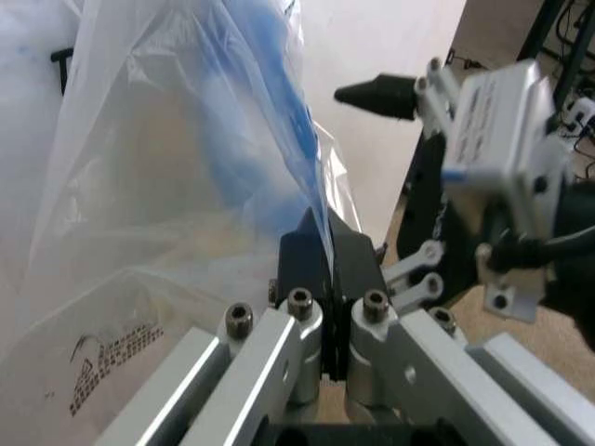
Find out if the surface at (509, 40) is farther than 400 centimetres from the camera No.
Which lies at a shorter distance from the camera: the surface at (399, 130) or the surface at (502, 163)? Going with the surface at (502, 163).
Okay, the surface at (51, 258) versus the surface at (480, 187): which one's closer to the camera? I'd say the surface at (480, 187).
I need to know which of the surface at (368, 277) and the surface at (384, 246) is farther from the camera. That would be the surface at (384, 246).
